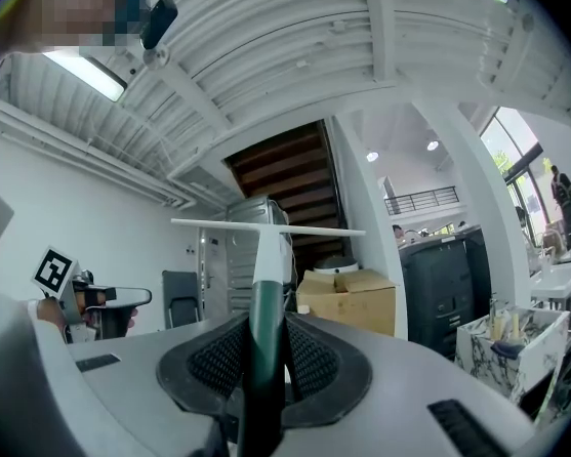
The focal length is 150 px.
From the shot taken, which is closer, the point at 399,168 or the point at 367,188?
the point at 367,188

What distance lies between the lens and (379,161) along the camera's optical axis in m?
6.01

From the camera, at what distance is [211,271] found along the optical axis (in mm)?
2688

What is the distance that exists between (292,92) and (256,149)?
782mm

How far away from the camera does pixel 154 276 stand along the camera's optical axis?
168.3cm

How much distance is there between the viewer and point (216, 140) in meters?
1.43

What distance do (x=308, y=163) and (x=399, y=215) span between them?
6.02m

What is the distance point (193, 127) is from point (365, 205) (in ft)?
6.37

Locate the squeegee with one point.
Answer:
(266, 279)

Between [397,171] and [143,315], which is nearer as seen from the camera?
[143,315]

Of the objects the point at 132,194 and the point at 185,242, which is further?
the point at 185,242

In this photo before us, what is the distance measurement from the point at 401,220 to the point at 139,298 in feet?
24.85

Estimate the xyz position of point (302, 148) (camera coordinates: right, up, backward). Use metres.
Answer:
(0.221, 0.975, -1.770)

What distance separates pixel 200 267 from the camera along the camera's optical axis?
253.1 cm

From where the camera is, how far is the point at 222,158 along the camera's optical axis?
5.511 ft

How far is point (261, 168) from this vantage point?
198.7cm

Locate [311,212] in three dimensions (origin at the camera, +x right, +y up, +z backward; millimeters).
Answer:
(391, 242, -2350)

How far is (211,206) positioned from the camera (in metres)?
2.69
